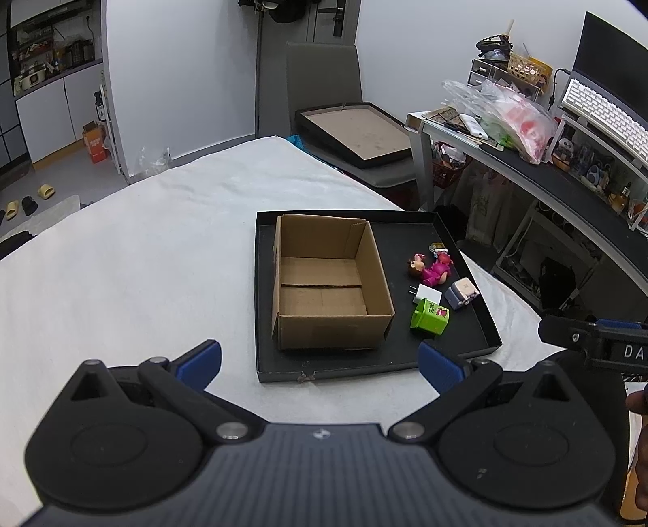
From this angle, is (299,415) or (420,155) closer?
(299,415)

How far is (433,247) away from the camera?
0.580 m

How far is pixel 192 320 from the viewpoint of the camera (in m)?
0.440

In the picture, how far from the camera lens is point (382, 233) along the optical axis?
61.9cm

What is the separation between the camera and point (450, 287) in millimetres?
505

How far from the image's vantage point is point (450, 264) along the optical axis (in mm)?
558

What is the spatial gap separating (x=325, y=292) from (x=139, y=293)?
32.8 cm

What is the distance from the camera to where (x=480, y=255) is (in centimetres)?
103.1

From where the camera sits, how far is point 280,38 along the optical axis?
50.50 inches

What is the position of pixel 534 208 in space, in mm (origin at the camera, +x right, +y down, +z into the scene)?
(608, -177, 686)

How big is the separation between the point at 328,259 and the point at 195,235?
27.5 cm

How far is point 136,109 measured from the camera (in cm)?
120.1

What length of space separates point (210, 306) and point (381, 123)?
0.987 meters

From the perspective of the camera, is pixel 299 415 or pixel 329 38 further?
pixel 329 38

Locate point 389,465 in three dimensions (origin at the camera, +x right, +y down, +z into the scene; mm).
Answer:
(13, 37, 48)

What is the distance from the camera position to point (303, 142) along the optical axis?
95.0 centimetres

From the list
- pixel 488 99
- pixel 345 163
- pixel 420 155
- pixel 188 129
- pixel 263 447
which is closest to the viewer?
pixel 263 447

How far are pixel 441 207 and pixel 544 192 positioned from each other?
586mm

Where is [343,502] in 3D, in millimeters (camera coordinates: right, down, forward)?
(4, 39, 40)

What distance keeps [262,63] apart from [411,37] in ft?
3.359

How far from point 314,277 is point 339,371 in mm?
179

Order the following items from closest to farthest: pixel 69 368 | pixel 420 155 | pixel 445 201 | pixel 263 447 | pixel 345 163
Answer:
pixel 263 447
pixel 69 368
pixel 420 155
pixel 345 163
pixel 445 201

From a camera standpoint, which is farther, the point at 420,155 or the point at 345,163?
the point at 345,163
